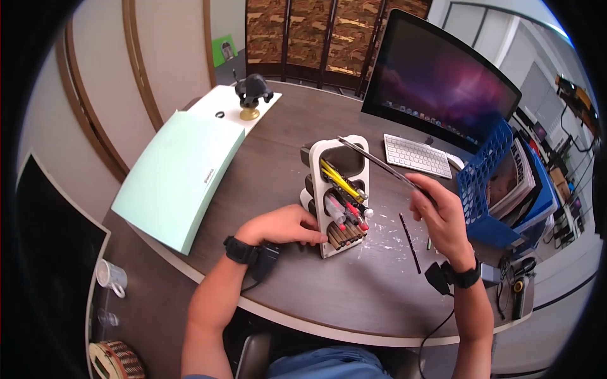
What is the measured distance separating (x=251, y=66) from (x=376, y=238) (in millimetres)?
2309

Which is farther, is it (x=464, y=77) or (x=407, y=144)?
(x=407, y=144)

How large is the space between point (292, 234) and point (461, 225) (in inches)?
10.18

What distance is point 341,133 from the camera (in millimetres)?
615

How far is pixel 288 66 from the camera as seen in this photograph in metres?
1.95

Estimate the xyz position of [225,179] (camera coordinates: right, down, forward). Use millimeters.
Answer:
(-214, -25, 454)

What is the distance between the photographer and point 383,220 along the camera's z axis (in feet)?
1.48

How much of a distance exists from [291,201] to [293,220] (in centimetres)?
13.8

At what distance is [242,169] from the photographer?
1.566ft

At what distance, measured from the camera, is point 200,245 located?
353 mm

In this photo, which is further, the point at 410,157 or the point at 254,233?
the point at 410,157

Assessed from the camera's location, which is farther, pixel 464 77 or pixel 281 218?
pixel 464 77

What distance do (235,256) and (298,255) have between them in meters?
0.14

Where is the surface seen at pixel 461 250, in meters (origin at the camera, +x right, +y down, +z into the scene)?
(0.209, 0.084, 0.201)

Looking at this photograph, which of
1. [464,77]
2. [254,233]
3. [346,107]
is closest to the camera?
[254,233]

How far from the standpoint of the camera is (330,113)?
2.196 feet

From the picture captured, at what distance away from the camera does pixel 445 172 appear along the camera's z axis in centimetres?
56.4

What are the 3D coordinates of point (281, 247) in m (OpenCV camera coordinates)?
(-0.061, 0.118, 0.383)

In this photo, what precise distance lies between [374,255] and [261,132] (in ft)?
1.53

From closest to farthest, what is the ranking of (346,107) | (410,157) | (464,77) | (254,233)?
(254,233) → (464,77) → (410,157) → (346,107)

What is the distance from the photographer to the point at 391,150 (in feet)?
1.89

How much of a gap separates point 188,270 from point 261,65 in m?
2.27

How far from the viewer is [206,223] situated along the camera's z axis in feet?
1.27
